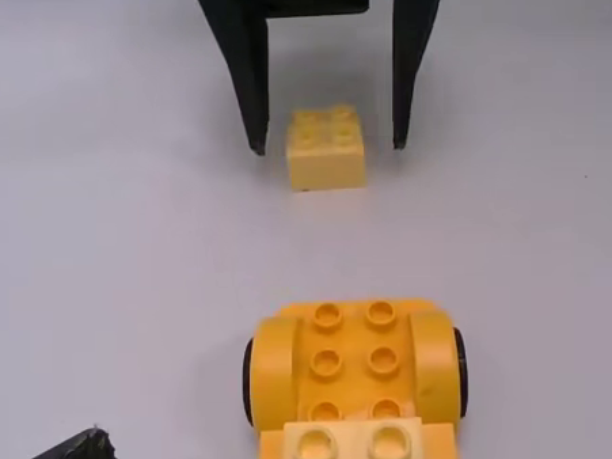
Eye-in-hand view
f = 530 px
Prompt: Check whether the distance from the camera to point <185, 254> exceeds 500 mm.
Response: no

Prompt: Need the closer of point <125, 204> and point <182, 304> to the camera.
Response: point <182, 304>

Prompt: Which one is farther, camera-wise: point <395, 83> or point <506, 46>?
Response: point <506, 46>

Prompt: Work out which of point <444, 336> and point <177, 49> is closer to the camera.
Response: point <444, 336>

